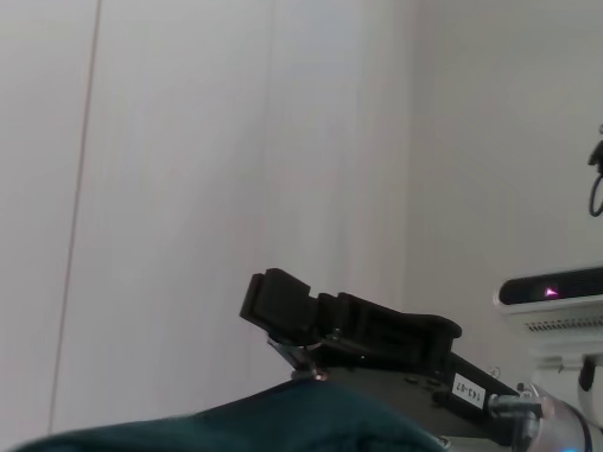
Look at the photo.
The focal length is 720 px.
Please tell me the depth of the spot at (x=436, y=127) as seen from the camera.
5.8 ft
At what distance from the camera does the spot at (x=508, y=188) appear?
5.5 ft
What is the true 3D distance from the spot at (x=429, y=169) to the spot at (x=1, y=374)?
4.4 ft
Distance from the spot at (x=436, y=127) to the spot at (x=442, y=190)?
0.5 ft
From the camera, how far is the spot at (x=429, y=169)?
5.8 ft
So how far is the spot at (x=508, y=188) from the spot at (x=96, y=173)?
4.0 ft
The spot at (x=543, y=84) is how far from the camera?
5.6 ft
